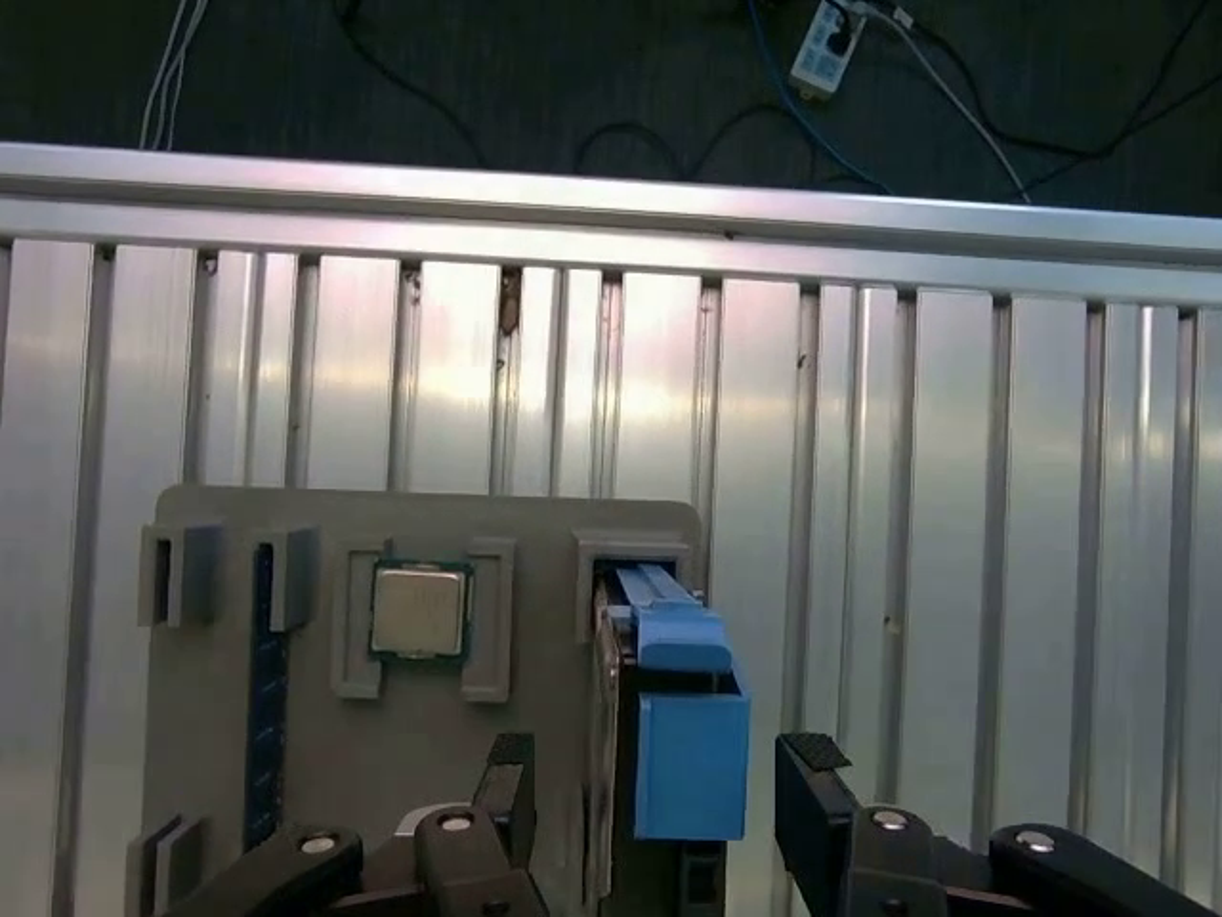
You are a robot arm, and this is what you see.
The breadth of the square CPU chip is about 3.4 centimeters.
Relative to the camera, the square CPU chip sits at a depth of 27.4 centimeters.
